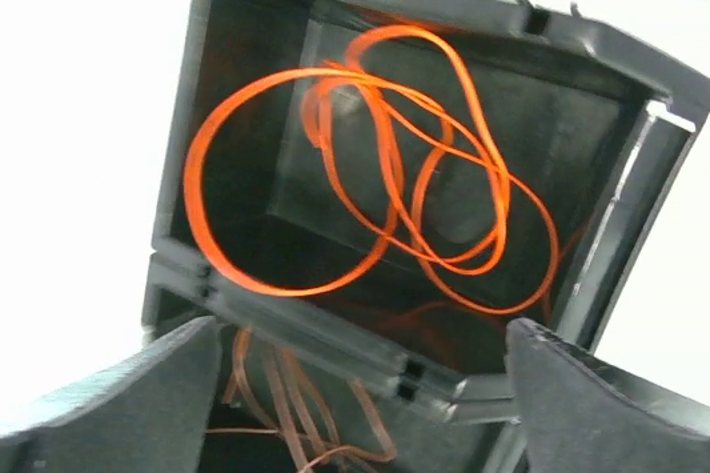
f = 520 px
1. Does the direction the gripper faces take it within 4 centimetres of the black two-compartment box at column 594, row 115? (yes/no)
No
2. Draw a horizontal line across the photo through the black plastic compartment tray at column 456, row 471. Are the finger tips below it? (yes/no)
No
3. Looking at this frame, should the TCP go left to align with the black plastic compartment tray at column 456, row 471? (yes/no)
No
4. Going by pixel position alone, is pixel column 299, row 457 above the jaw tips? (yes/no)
No
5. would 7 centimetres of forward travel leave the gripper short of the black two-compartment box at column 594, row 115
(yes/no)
Yes
